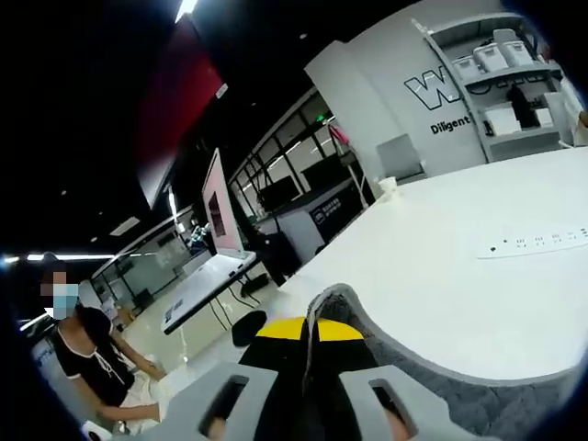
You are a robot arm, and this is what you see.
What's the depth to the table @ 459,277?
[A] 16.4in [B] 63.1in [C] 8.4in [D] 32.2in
[C]
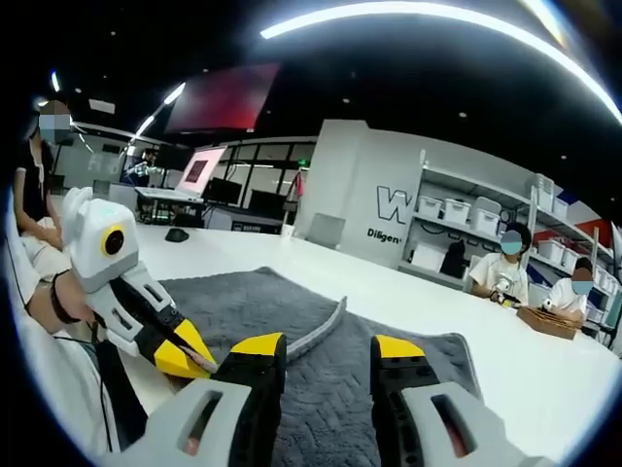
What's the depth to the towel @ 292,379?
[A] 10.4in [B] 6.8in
[B]
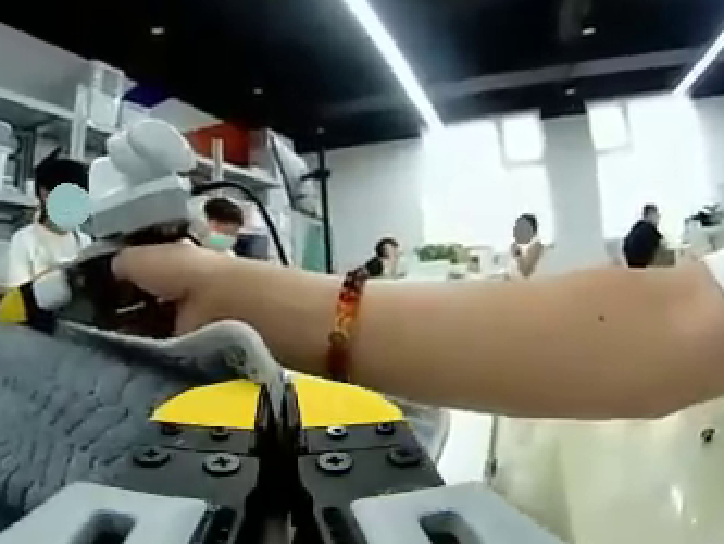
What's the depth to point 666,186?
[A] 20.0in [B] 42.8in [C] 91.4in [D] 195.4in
[D]
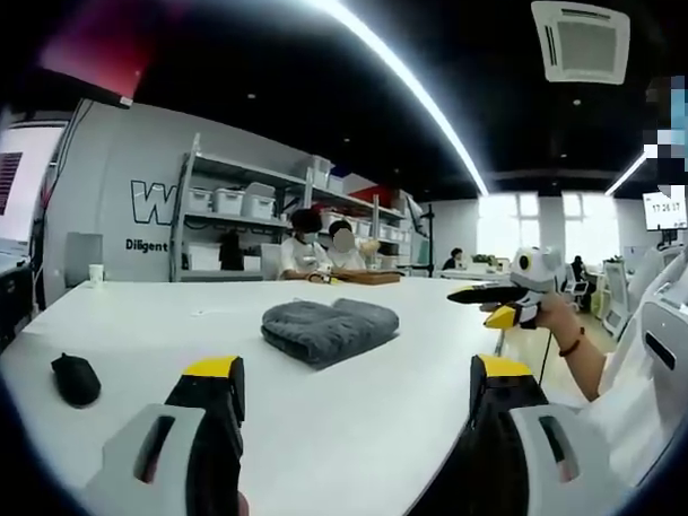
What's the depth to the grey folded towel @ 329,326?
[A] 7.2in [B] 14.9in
[B]
